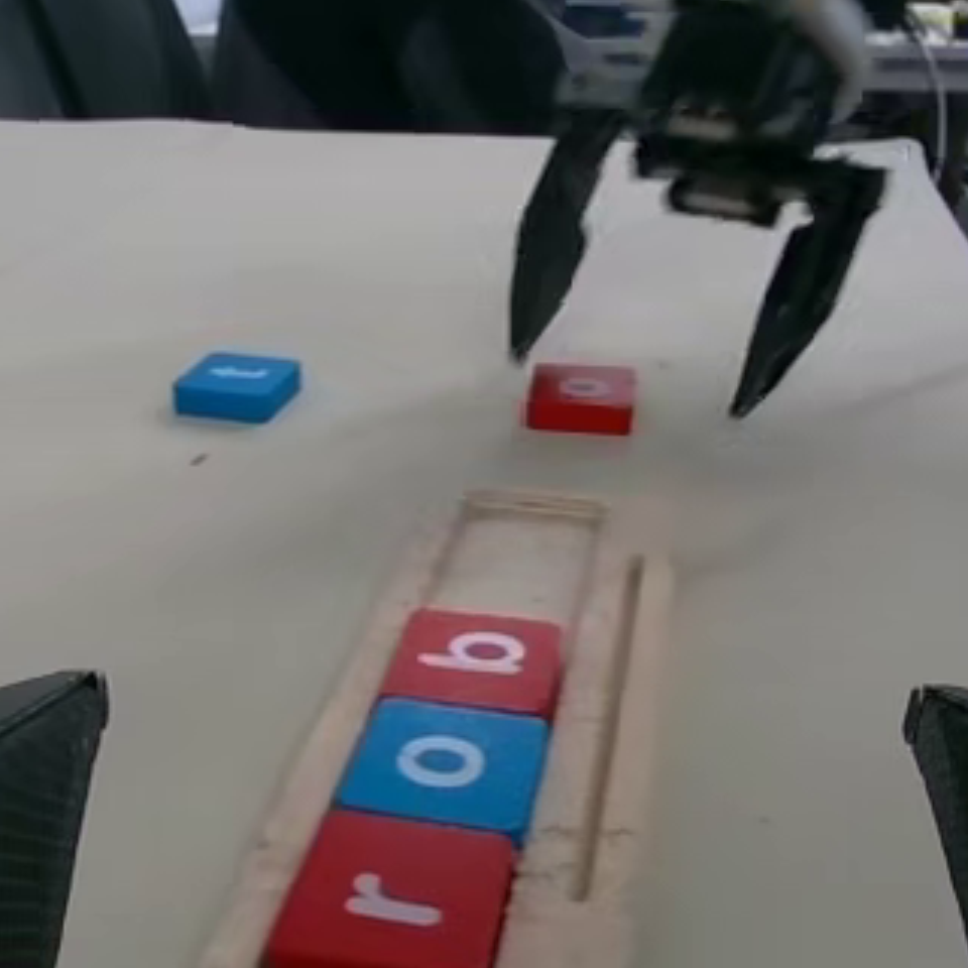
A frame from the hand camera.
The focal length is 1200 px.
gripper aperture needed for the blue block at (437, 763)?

It's about 32 mm across.

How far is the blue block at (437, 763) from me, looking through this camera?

I'd say 216 mm.

